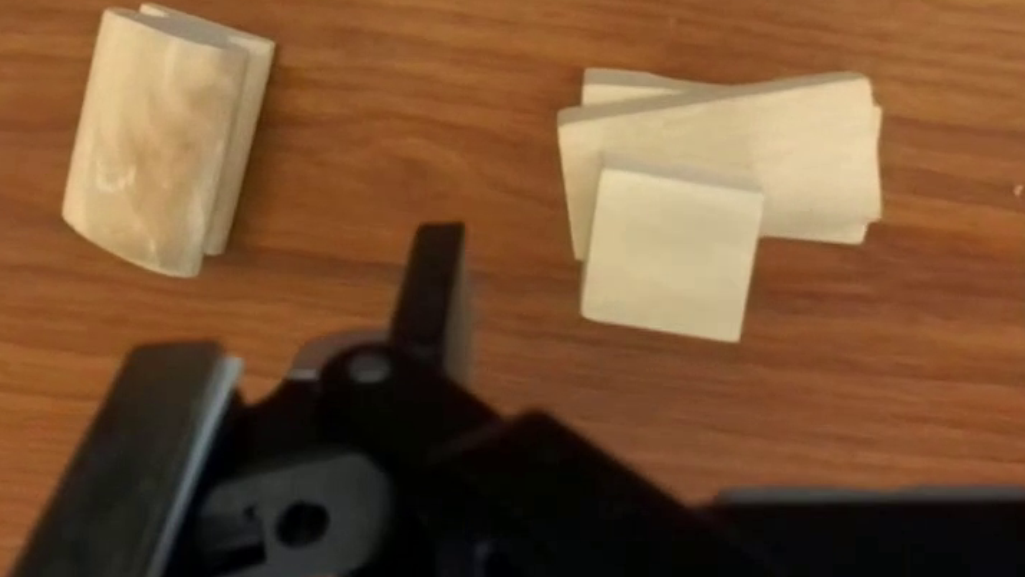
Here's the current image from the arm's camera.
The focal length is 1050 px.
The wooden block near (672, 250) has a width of 3.4 centimetres.
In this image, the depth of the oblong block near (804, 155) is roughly 22.1 centimetres.
